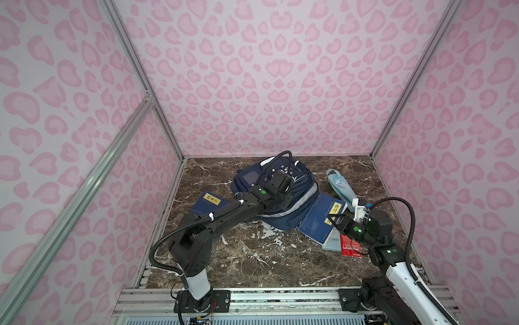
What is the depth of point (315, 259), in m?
0.851
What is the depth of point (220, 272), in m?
0.819
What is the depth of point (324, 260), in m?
0.845
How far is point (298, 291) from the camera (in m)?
0.780
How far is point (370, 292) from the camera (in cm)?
65.4
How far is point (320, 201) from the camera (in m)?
0.854
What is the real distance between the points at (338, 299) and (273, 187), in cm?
50.7
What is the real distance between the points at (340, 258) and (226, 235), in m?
0.503
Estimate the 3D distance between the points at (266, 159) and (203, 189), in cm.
37.4
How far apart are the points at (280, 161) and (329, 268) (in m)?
0.567
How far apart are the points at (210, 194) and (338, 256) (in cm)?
66.9
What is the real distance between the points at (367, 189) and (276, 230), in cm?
54.0
